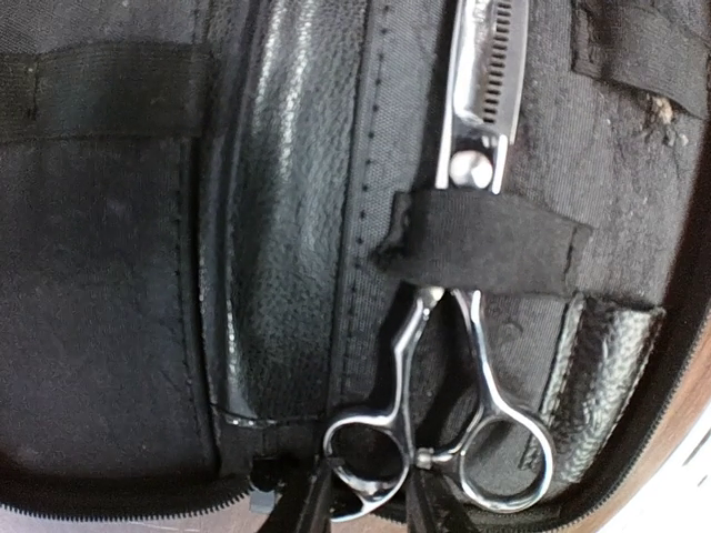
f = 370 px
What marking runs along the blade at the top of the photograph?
A row of dark, comb-like slots
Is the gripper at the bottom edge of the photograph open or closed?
Open, with fingers apart
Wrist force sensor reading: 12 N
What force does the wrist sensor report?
The wrist sensor reports a force of 12 N.
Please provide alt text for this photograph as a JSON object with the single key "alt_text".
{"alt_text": "A pair of silver scissors held by an elastic strap inside an open black zippered case."}
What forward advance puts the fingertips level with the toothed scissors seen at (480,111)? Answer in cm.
0.8 cm
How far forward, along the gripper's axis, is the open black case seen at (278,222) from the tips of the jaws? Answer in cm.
0.7 cm
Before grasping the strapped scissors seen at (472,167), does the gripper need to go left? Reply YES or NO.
NO
